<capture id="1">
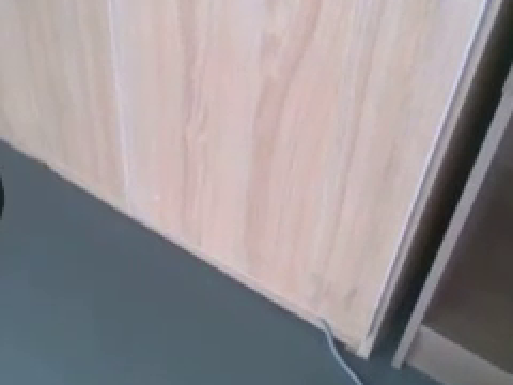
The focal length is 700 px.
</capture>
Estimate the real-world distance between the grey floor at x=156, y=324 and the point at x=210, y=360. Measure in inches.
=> 3.9
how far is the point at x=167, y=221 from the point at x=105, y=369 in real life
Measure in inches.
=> 9.2
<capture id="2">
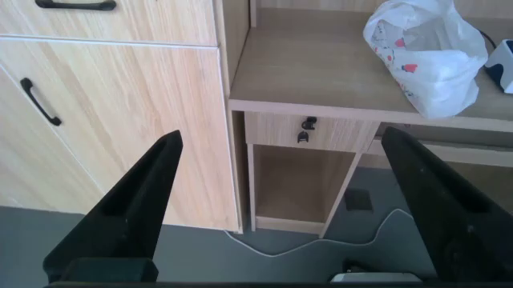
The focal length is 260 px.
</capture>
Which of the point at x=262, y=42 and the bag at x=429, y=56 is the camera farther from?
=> point at x=262, y=42
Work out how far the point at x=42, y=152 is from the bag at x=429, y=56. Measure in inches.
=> 35.1
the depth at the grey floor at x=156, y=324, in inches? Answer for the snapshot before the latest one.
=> 40.7
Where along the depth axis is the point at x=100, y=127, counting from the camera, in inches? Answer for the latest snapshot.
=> 22.9
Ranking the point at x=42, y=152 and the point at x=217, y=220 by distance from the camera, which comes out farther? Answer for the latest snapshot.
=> point at x=217, y=220
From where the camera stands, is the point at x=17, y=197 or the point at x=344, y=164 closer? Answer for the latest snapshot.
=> point at x=344, y=164
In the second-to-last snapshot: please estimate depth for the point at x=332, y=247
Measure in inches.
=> 35.0
